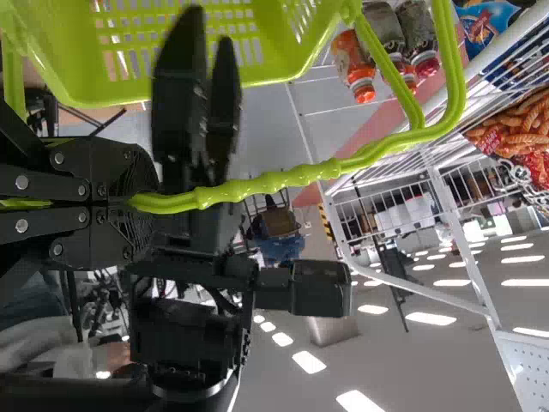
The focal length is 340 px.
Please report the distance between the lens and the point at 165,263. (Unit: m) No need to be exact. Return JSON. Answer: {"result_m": 0.26}
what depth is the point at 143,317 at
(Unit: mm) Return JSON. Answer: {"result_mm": 272}
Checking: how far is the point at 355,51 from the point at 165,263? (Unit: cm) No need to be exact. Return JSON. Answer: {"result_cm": 52}
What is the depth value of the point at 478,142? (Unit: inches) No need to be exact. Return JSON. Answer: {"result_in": 18}
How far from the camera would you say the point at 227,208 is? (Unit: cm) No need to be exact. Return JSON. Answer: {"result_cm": 23}
